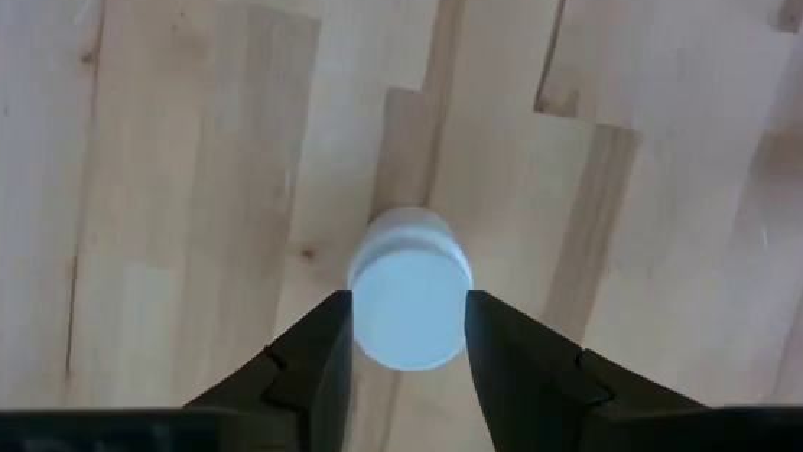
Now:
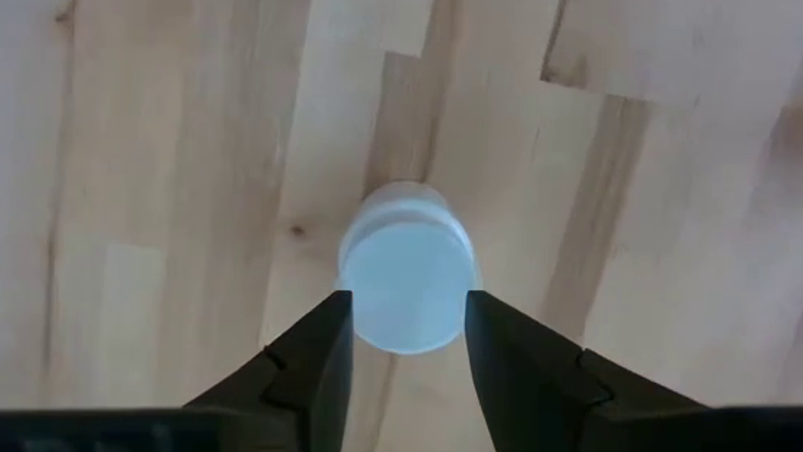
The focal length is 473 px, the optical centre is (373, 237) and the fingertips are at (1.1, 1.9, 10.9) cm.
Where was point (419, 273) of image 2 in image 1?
[422, 296]
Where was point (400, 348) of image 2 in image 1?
[404, 365]
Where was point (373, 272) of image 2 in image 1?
[379, 296]
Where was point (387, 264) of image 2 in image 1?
[393, 289]
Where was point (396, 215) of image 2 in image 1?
[401, 241]
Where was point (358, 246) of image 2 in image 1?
[366, 270]
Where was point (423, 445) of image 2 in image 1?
out of view
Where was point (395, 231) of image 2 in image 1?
[399, 257]
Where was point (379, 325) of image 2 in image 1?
[384, 343]
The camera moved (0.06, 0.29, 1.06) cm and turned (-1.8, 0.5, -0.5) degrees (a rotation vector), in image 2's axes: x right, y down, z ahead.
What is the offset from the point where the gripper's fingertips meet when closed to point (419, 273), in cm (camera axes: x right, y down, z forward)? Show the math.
Same point in image 1: (422, 296)
Lens distortion: small
With the camera's turn undone = (422, 296) rotated by (1.8, -0.5, 0.5) degrees = (417, 281)
Disparity in y = 281 - 273 = 8 px, too small to triangulate
Estimated depth ≈ 11.6 cm
Right of the camera = (x - centre x) · depth / focal length = (419 - 373) · 11.6 / 473 = 1.1 cm
Down from the camera = (y - centre y) · depth / focal length = (273 - 237) · 11.6 / 473 = 0.9 cm
From the fingertips = (right, down, depth) - fingertips = (1.1, 0.9, 11.6) - (1.1, 1.9, 10.9) = (0.0, -1.0, 0.7) cm
Would the fingertips close on that exact spot? maybe
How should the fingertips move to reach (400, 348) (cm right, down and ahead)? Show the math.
Same point in image 1: (404, 365)
Lens distortion: small
With the camera's turn undone = (404, 365) rotated by (1.8, -0.5, 0.5) degrees = (399, 349)
Disparity in x = 399 - 400 = -1 px, too small to triangulate
Estimated depth ≈ 12.0 cm
Right of the camera = (x - centre x) · depth / focal length = (400 - 373) · 12.0 / 473 = 0.7 cm
Down from the camera = (y - centre y) · depth / focal length = (348 - 237) · 12.0 / 473 = 2.8 cm
From the fingertips = (right, down, depth) - fingertips = (0.7, 2.8, 12.0) - (1.1, 1.9, 10.9) = (-0.4, 0.9, 1.1) cm
Would the fingertips close on that exact spot? maybe
